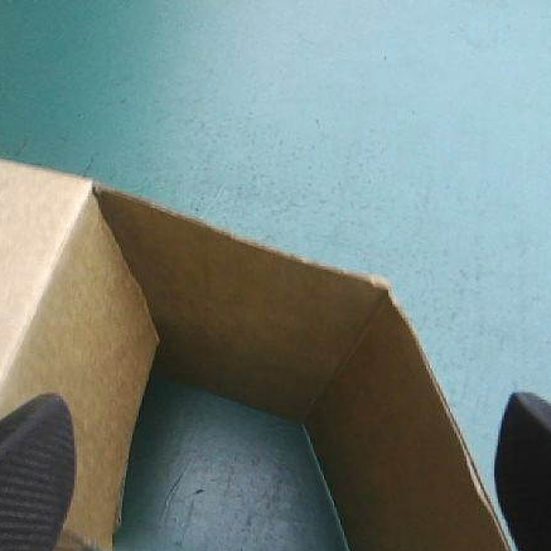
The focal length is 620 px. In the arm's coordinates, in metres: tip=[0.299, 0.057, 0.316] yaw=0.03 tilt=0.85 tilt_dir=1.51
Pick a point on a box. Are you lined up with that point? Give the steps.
Box: at (296, 339)
Spot straight below the gripper: (229, 540)
Error right in the picture ≈ 0.020 m
Error up in the picture ≈ 0.069 m
Picture right, in the arm's axes = (cos(yaw), sin(yaw)) = (cos(0.03), sin(0.03)) = (1.000, 0.030)
Picture up, in the arm's axes = (-sin(yaw), cos(yaw)) = (-0.030, 1.000)
Move = error right · picture right + error up · picture up = 0.020 · (1.000, 0.030) + 0.069 · (-0.030, 1.000) = (0.018, 0.070) m
New position = tip + move = (0.299, 0.057) + (0.018, 0.070) = (0.317, 0.127) m
Distance to move = √(0.018² + 0.070²) = 0.072 m
Lined up (within 0.02 m)? 0.072 ≥ 0.02, so no
